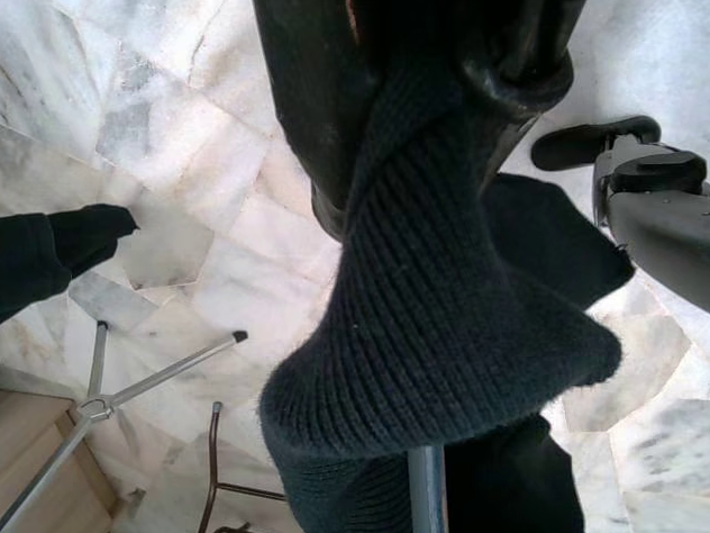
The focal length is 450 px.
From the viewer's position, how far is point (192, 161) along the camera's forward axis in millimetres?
903

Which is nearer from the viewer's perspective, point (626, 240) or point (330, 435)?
point (330, 435)

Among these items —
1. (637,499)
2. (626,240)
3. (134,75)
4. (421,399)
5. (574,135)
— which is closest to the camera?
(421,399)

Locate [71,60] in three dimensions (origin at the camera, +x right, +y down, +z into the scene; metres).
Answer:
(-0.553, -0.402, 0.873)

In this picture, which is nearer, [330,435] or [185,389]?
[330,435]

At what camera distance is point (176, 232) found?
99.4 cm

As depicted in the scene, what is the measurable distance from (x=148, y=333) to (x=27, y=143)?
1.698ft

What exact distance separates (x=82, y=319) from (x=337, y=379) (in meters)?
1.38

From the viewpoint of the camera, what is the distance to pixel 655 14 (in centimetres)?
61.7

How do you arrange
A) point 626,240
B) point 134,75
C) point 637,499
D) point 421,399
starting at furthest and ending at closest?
point 637,499 > point 134,75 > point 626,240 > point 421,399

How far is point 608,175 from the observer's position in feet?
1.60

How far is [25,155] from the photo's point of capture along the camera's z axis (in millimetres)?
1003

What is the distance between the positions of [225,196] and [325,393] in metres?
0.91

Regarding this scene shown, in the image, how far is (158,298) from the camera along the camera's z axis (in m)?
1.10

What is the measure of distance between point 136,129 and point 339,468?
38.45 inches

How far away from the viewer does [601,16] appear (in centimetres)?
62.3

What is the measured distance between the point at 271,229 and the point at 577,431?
832 millimetres

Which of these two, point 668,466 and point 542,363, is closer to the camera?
point 542,363

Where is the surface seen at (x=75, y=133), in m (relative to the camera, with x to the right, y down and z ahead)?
(-0.591, -0.282, 0.945)

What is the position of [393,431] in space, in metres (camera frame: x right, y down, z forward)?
(0.005, 0.022, 0.058)

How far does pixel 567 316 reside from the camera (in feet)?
0.22

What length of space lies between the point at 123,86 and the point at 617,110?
2.885ft

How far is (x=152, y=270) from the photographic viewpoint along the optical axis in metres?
1.06
